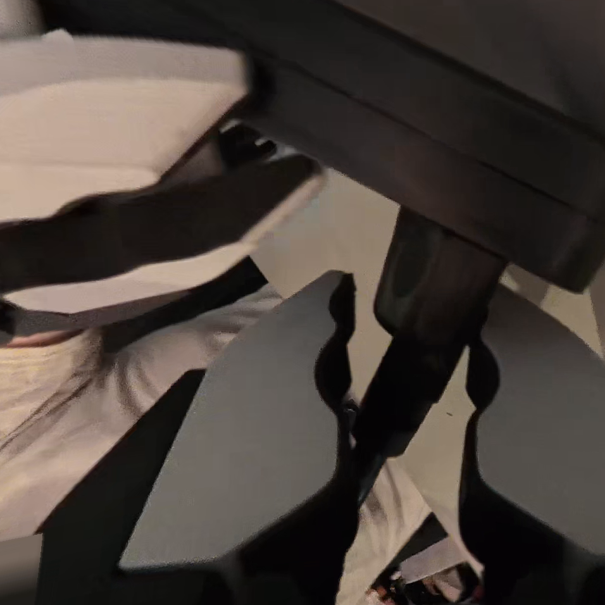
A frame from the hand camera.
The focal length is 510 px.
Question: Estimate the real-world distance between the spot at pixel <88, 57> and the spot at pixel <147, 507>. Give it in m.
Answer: 0.063 m

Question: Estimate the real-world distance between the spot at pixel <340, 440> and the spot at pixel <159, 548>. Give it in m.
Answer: 0.028 m

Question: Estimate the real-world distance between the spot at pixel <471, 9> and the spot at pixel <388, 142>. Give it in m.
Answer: 0.055 m

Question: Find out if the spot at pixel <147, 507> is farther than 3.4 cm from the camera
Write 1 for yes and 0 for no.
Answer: 1

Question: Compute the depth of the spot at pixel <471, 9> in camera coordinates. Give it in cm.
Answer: 10.9 cm

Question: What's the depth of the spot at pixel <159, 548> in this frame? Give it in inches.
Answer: 2.8 in

